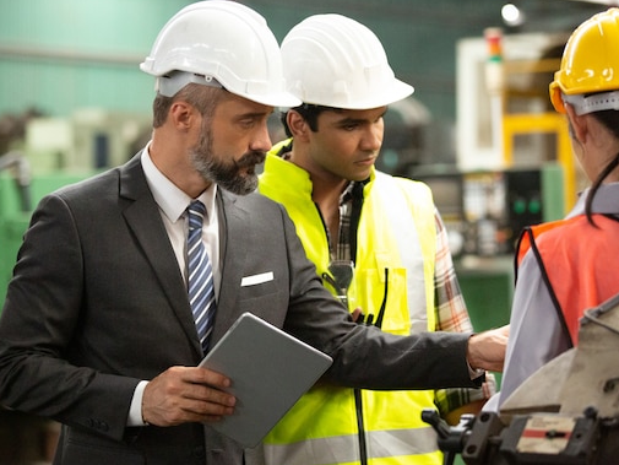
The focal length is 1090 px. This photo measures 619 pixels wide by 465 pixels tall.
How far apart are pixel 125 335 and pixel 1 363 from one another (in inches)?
9.2

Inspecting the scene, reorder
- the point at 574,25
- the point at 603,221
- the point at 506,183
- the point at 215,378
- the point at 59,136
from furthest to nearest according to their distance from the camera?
the point at 574,25
the point at 59,136
the point at 506,183
the point at 215,378
the point at 603,221

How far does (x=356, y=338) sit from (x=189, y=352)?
40 cm

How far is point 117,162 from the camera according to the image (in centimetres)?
980

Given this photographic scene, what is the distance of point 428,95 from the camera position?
1608 cm

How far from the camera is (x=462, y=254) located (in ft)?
18.9

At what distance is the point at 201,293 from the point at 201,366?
0.75 ft

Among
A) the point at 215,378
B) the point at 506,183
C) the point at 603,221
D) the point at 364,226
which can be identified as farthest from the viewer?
the point at 506,183

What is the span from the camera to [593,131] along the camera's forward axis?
1.63m

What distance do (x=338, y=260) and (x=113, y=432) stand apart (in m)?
0.68

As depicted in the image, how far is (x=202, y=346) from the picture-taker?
6.83ft

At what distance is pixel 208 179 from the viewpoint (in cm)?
213

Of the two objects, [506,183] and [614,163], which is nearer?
[614,163]

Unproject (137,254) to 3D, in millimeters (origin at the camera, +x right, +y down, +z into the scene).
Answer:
(-324, 42, 2052)

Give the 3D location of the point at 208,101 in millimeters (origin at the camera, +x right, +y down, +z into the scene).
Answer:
(-198, -258, 2140)

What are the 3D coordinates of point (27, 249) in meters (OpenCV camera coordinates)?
(-0.53, 0.03, 2.02)

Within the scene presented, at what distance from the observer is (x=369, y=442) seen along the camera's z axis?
90.1 inches

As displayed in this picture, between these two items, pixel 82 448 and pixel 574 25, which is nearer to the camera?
pixel 82 448

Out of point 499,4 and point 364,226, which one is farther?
point 499,4

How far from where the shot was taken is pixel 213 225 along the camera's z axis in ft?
7.20

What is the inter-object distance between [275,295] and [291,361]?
0.33m

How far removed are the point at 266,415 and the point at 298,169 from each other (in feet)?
2.23

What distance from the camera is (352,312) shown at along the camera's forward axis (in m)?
2.37
